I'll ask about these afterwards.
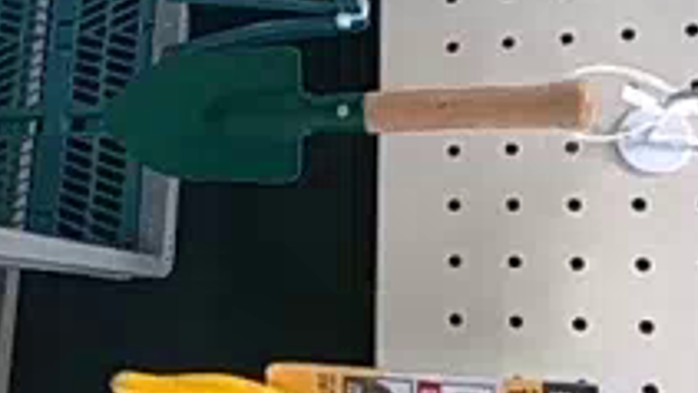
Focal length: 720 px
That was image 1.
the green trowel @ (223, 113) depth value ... 34.2 cm
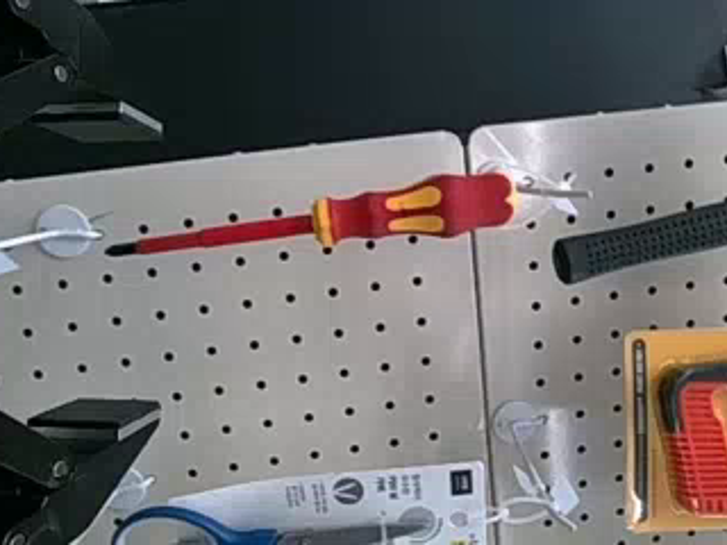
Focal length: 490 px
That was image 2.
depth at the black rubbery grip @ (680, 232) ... 25.6 cm
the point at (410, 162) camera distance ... 32.5 cm
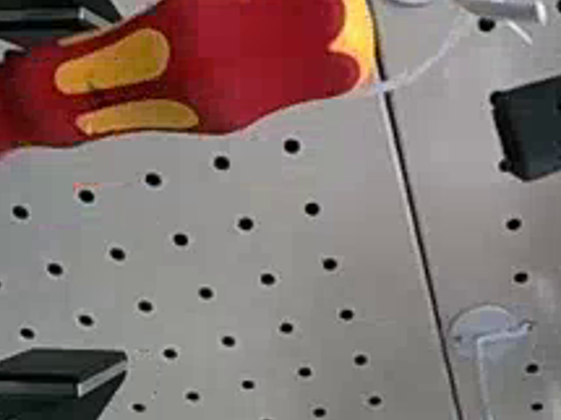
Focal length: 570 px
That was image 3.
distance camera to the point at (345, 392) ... 28.8 cm
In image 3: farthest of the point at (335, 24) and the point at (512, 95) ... The point at (512, 95)
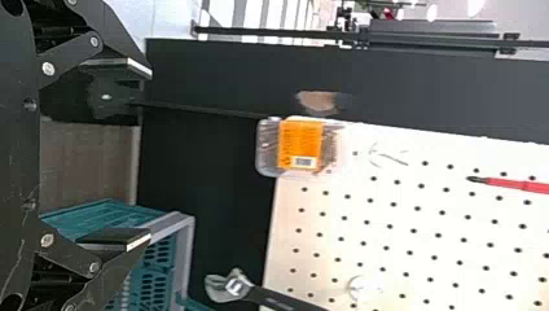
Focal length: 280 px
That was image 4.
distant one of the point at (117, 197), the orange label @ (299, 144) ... The point at (117, 197)
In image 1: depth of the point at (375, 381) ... 30.5 cm
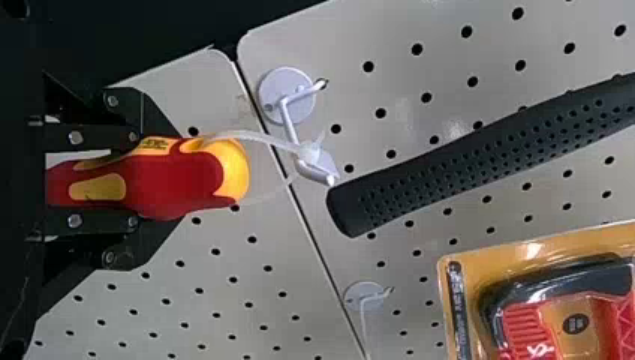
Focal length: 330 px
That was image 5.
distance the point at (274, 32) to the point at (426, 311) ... 25.1 cm
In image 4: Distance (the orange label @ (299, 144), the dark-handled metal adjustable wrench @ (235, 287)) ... 17.7 cm
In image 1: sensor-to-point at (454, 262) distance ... 39.6 cm
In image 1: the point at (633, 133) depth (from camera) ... 38.0 cm
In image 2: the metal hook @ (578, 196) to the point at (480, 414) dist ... 18.8 cm
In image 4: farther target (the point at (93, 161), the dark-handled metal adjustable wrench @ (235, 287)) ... The point at (93, 161)
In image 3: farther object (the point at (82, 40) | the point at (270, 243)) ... The point at (270, 243)
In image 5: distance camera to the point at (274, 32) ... 17.7 cm
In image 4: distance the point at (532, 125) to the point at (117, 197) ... 60.5 cm
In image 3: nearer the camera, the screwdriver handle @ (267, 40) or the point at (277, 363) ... The screwdriver handle @ (267, 40)
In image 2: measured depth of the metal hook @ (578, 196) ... 23.5 cm
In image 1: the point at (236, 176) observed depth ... 34.4 cm
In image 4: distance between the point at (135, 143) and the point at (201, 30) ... 171.1 cm
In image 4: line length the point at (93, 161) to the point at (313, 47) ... 36.6 cm
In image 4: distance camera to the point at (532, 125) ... 34.0 cm
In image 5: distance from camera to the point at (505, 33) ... 18.6 cm
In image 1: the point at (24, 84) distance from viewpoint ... 43.1 cm
